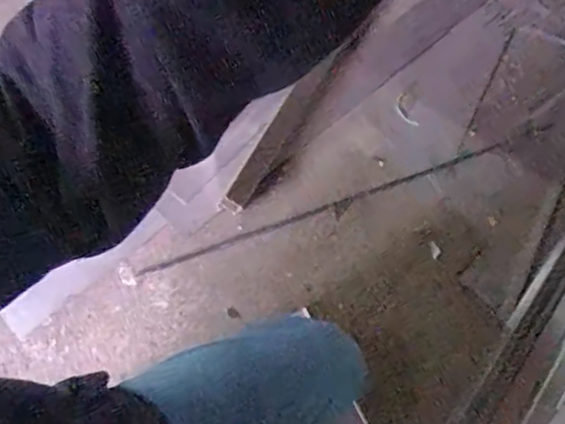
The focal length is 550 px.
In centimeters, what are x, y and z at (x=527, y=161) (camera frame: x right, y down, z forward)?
(45.3, -9.3, 102.3)

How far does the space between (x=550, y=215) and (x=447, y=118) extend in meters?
0.260

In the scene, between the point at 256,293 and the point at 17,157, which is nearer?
the point at 17,157

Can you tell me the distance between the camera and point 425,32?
116.7 cm

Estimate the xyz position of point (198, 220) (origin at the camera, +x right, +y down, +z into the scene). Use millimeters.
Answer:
(-148, 14, 973)

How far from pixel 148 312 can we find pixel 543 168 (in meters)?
0.749

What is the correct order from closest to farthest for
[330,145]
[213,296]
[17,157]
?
[17,157]
[213,296]
[330,145]

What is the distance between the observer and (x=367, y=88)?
42.96 inches

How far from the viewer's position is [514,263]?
941mm

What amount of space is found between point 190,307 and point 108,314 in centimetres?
13.2

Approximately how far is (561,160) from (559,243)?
6.71 inches

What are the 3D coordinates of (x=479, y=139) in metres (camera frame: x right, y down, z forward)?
(0.372, -0.136, 1.045)

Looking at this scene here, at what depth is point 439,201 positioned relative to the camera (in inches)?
39.05

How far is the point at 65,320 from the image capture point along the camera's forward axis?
0.890 meters

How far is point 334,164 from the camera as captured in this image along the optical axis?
1.019 metres

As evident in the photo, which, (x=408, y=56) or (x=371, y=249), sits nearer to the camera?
(x=371, y=249)

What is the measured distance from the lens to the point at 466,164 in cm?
102.7

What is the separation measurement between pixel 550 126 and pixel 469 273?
346mm

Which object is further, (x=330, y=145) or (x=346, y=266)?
(x=330, y=145)

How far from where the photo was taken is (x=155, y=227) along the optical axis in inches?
38.15

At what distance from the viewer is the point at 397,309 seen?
0.917 m

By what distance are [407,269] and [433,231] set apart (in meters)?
0.087

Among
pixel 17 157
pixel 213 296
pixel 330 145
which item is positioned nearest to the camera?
pixel 17 157
